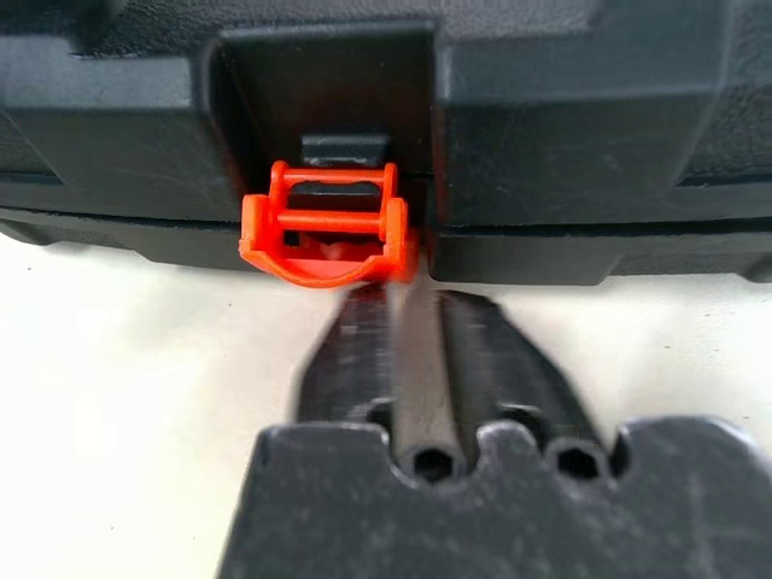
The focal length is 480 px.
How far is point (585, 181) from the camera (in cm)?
7.0
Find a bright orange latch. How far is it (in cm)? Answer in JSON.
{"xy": [317, 264], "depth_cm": 8.0}
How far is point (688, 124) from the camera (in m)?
0.061
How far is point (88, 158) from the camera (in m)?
0.081
